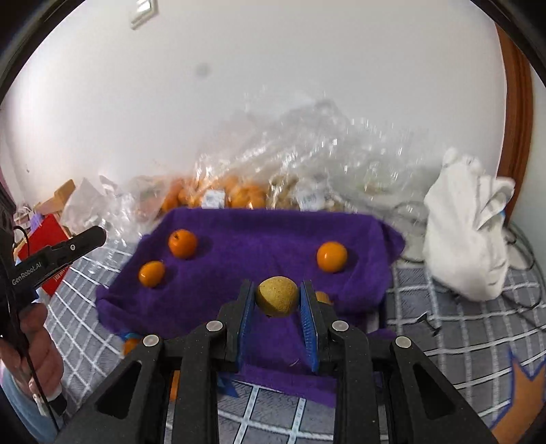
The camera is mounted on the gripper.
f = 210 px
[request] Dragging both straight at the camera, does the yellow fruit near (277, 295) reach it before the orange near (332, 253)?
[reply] yes
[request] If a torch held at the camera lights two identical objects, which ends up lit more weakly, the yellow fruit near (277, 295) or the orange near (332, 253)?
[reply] the orange
